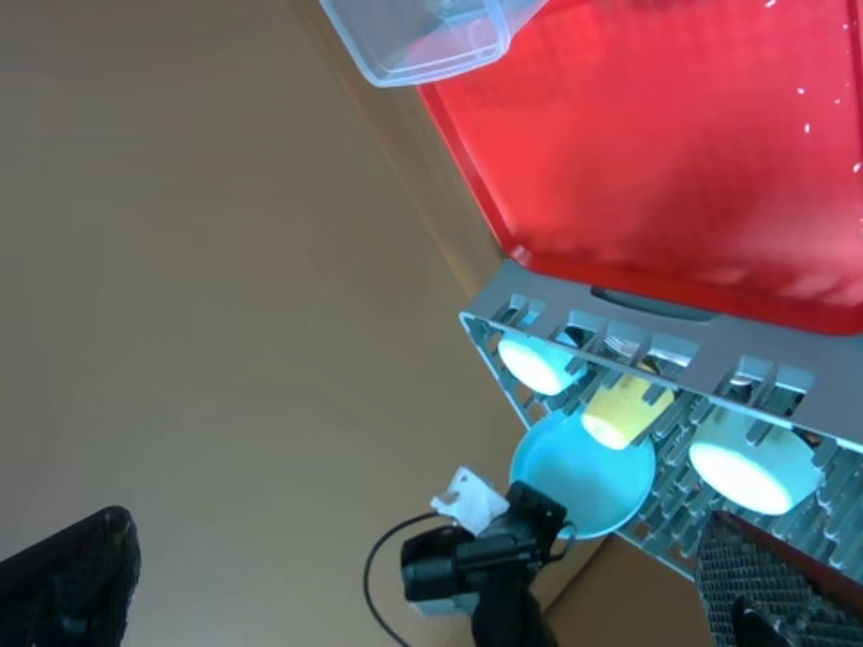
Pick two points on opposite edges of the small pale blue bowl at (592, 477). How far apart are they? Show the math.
Actual span ≈ 16.3 cm
Edges: (537, 424), (637, 511)
Span in pixels = sqrt((637 - 537)^2 + (511 - 424)^2) = 133 px
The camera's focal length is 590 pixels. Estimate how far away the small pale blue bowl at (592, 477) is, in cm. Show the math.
Distance = focal length * actual span / span in pixels = 590 * 16.3 / 133 = 72.3 cm
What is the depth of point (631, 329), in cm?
57.5
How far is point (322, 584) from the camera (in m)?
0.909
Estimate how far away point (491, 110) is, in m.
0.577
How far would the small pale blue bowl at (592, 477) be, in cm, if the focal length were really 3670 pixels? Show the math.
Distance = focal length * actual span / span in pixels = 3670 * 16.3 / 133 = 449.8 cm
